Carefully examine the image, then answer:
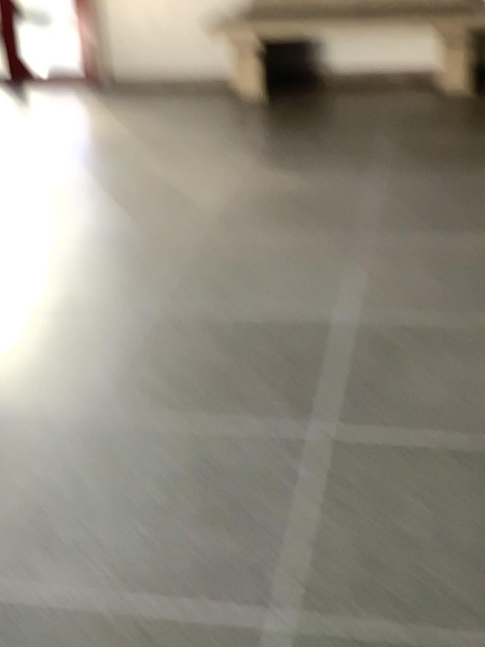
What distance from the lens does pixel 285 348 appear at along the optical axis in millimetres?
3114

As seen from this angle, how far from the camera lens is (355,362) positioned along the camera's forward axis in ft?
9.87

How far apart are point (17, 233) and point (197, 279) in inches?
39.0

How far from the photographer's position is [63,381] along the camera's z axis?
3.02 meters

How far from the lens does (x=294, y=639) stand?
2022mm

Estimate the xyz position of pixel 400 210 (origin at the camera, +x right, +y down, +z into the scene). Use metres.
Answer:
(0.66, -0.47, 4.15)

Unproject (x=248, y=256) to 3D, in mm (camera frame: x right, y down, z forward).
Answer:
(24, -256, 3797)

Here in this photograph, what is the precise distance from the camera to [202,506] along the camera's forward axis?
7.97 feet

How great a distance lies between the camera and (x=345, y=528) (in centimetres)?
232

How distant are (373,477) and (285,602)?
1.57 feet

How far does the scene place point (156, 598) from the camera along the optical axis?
7.05 feet

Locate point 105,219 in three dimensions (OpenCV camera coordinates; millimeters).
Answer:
(-591, -448, 4262)

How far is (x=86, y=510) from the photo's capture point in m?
2.44

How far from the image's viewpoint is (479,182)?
14.4ft
